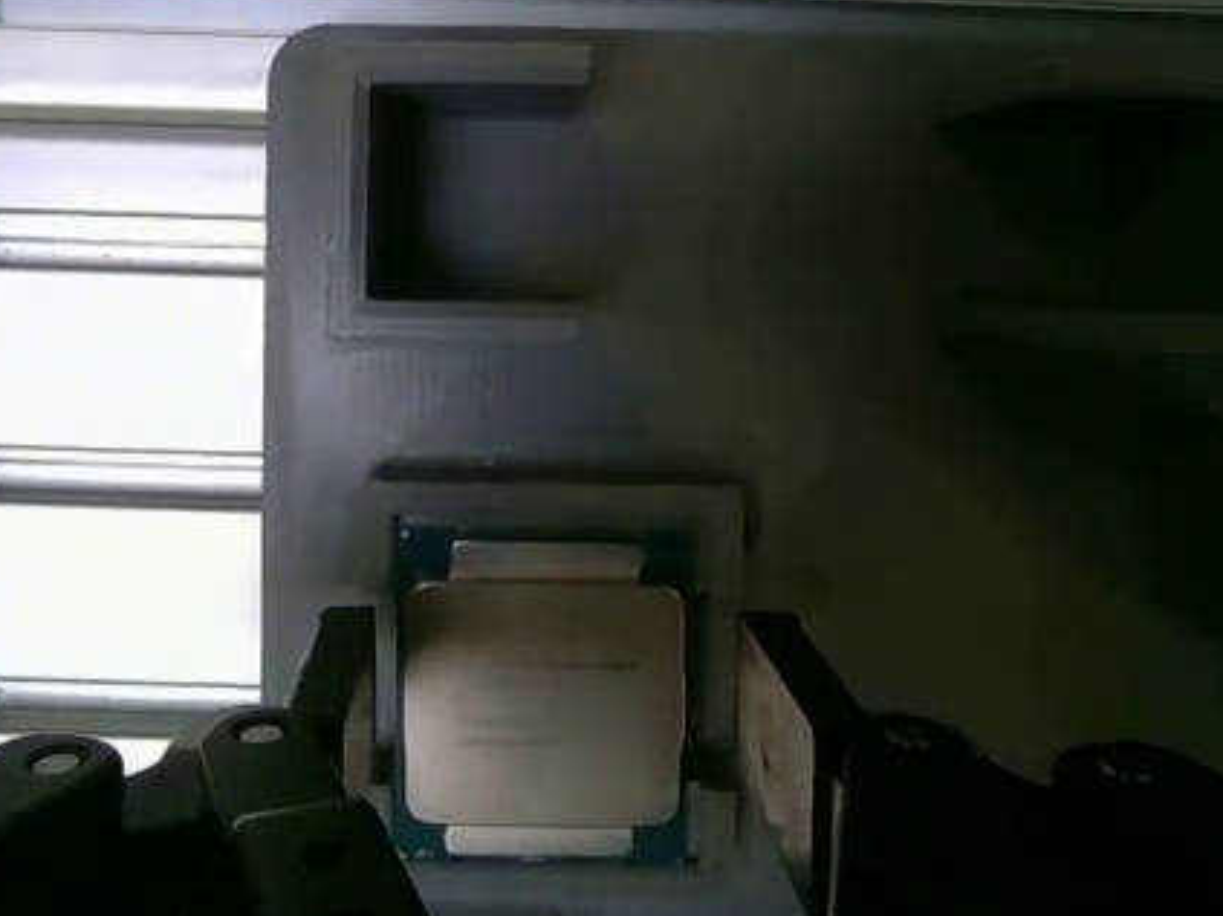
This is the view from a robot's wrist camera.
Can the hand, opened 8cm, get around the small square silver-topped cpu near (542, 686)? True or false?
True.

